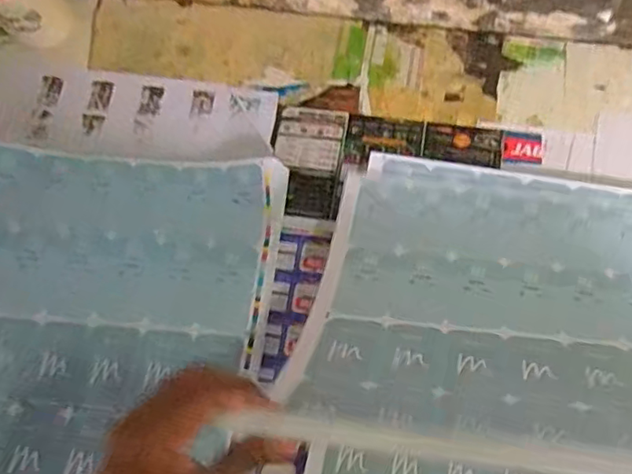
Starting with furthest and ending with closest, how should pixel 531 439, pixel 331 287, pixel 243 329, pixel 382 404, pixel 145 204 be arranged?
pixel 145 204 > pixel 243 329 > pixel 331 287 > pixel 382 404 > pixel 531 439

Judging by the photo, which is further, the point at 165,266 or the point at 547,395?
the point at 165,266

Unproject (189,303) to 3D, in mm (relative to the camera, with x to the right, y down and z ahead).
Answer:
(-131, 75, 647)

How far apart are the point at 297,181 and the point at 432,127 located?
0.18 m

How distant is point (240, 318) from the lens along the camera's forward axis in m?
0.62

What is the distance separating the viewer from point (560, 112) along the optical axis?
67.3 cm

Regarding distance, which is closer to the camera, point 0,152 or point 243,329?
point 243,329

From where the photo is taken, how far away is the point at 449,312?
1.707 feet

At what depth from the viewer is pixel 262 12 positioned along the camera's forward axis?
808mm

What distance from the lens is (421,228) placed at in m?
0.60

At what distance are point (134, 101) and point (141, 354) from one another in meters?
0.33

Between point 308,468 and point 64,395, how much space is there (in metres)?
0.28

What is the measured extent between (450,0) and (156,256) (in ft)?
1.54

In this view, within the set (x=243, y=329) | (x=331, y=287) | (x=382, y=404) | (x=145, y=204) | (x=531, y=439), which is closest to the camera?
(x=531, y=439)

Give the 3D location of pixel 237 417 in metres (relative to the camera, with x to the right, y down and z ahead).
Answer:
(-0.046, 0.111, 0.348)

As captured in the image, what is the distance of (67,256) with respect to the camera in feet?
2.28

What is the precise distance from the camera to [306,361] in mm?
466

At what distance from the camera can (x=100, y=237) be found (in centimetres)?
69.6

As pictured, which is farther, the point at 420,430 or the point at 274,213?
the point at 274,213

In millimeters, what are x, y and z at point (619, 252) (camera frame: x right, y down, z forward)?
(319, 15, 547)

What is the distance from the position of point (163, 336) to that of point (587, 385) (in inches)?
17.31

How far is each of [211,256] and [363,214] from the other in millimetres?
173

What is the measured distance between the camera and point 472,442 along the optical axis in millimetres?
354
